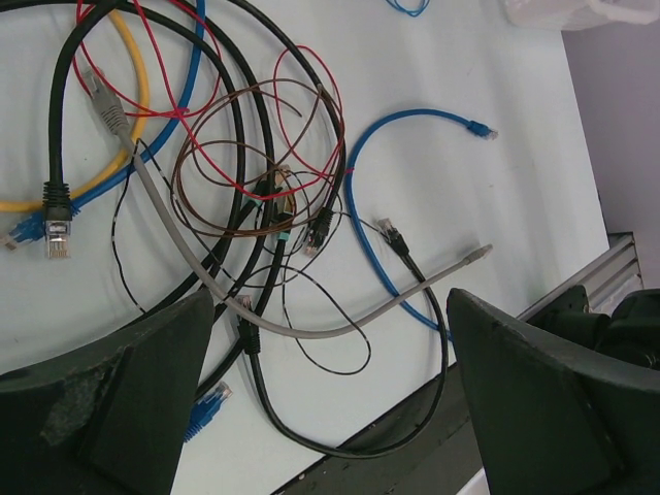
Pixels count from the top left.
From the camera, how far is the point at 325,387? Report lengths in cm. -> Around 33.8 cm.
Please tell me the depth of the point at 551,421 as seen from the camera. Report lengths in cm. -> Around 7.9 cm.
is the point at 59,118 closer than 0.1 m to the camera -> Nope.
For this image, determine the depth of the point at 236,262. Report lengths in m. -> Around 0.300 m.
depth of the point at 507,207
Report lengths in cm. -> Around 49.8 cm.
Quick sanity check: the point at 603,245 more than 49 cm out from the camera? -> Yep.
